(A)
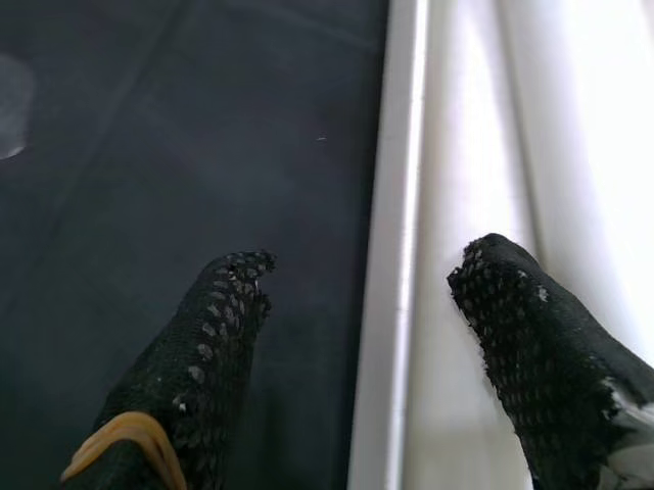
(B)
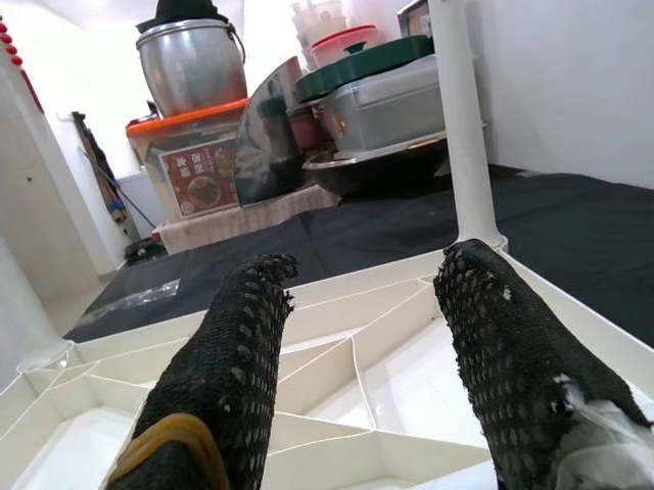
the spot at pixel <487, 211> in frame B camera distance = 40 centimeters
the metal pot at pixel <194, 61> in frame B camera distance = 103 centimeters
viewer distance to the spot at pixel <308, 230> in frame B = 72 centimeters
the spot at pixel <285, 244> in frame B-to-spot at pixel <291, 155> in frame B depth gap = 42 centimeters
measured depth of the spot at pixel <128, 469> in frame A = 5 centimeters
